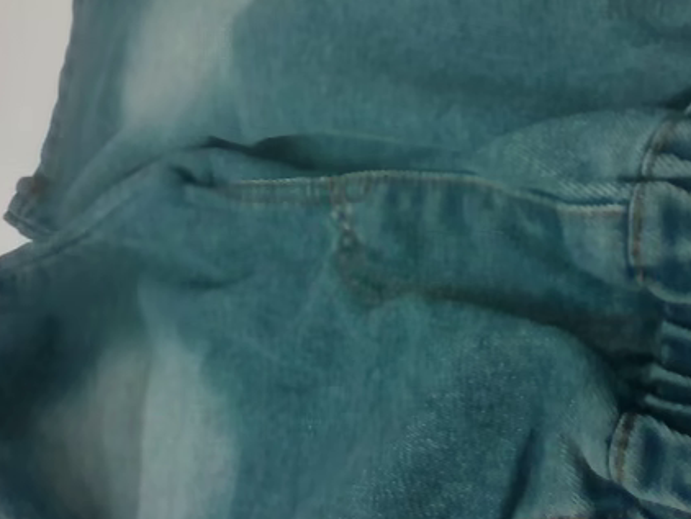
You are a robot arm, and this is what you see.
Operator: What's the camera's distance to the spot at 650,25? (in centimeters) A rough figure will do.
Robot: Looks like 24cm.
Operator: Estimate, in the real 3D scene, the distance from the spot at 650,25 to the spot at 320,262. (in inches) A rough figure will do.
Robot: They're about 5in apart.
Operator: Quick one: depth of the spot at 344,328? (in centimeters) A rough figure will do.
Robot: Around 32cm.
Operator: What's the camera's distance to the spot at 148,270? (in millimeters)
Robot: I'd say 426mm.
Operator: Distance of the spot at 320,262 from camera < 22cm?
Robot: no
